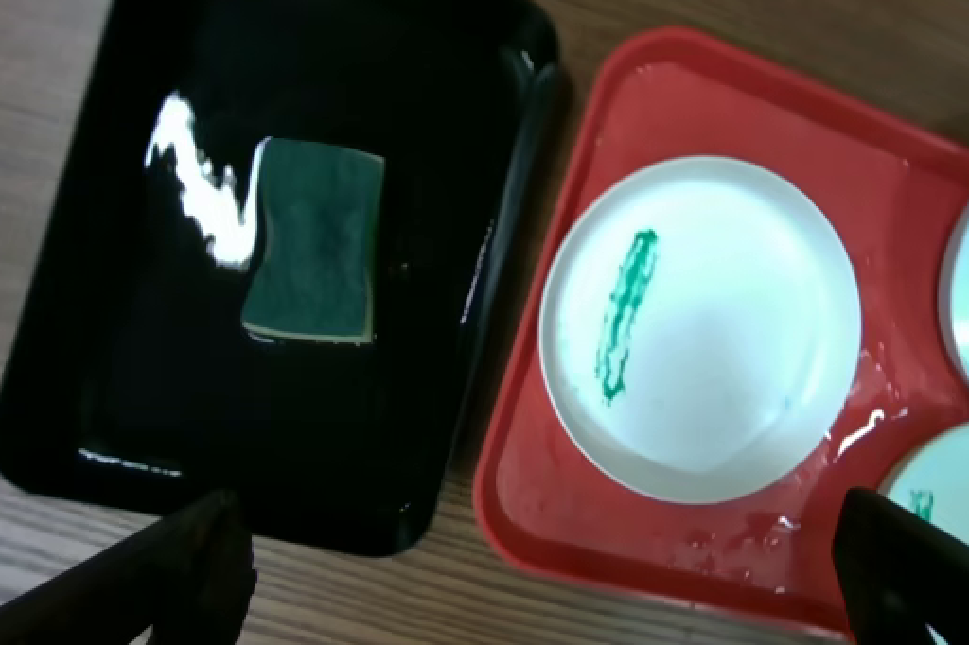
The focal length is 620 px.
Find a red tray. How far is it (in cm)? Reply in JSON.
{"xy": [691, 97], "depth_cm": 34.0}
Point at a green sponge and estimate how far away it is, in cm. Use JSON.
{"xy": [309, 303], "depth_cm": 29.6}
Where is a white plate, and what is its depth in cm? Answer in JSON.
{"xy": [701, 322], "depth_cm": 34.5}
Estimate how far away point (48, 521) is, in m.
0.287
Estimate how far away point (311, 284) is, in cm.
29.5
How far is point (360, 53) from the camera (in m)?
0.307
